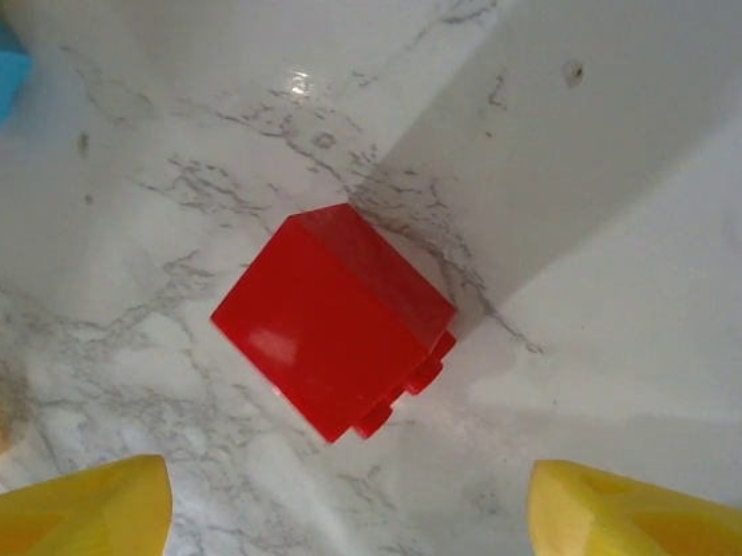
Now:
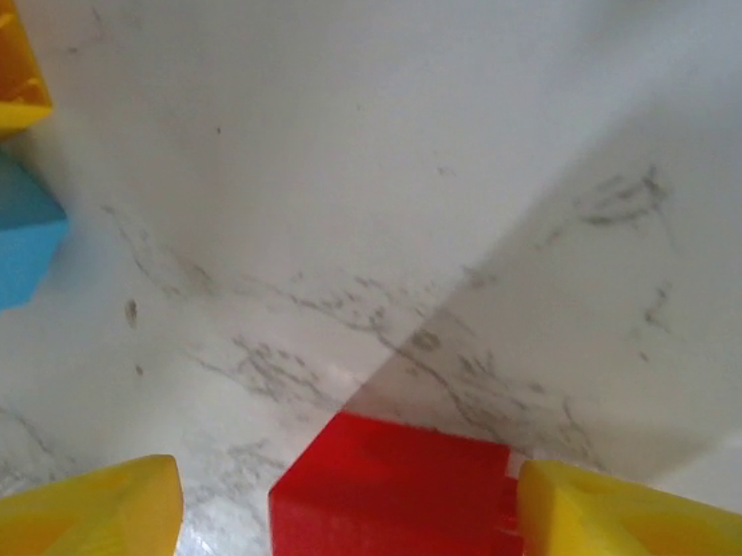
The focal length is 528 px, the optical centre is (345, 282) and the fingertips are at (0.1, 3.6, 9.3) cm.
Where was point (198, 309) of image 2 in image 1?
[141, 134]
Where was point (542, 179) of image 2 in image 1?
out of view
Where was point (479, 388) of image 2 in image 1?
[365, 178]
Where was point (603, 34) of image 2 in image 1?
out of view
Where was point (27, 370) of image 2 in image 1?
out of view
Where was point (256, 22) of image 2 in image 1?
out of view
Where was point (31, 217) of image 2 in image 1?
out of view
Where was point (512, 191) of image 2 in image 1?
[389, 1]
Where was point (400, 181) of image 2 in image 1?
[304, 1]
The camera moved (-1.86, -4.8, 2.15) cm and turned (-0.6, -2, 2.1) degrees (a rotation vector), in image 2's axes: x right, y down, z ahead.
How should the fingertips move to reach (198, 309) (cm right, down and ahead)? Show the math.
Match in image 1: (141, 134)
Lens distortion: small
With the camera's turn undone = (141, 134) rotated by (0.6, 2, -2.1) degrees = (156, 137)
Parallax in y = 137 - 309 = -172 px
Pixels from centre = 137 - 282 = -145 px
Depth = (focal length * move down - pixels from centre * move ahead) / parallax = (528 * (-4.8) - (-145) * 2.15) / (-172) = (-2534.4 - (-311.75)) / (-172) = -2222.65 / (-172) = 12.9 cm
Right of the camera = (x - centre x) * depth / focal length = (198 - 345) * 12.9 / 528 = -3.6 cm
Down from the camera = (y - centre y) * depth / focal length = (309 - 282) * 12.9 / 528 = 0.7 cm
From the fingertips = (right, down, depth) - fingertips = (-3.6, 0.7, 12.9) - (0.1, 3.6, 9.3) = (-3.7, -2.9, 3.6) cm
Would the fingertips close on that exact spot? no
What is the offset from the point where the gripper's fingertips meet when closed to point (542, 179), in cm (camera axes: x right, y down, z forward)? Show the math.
Match in image 1: out of view, so can't triangulate
Estimated depth ~ 9.2 cm
Right of the camera = (x - centre x) * depth / focal length = (542 - 345) * 9.2 / 528 = 3.4 cm
Down from the camera = (y - centre y) * depth / focal length = (179 - 282) * 9.2 / 528 = -1.8 cm
From the fingertips = (right, down, depth) - fingertips = (3.4, -1.8, 9.2) - (0.1, 3.6, 9.3) = (3.3, -5.4, -0.1) cm
Would the fingertips close on that exact spot? no
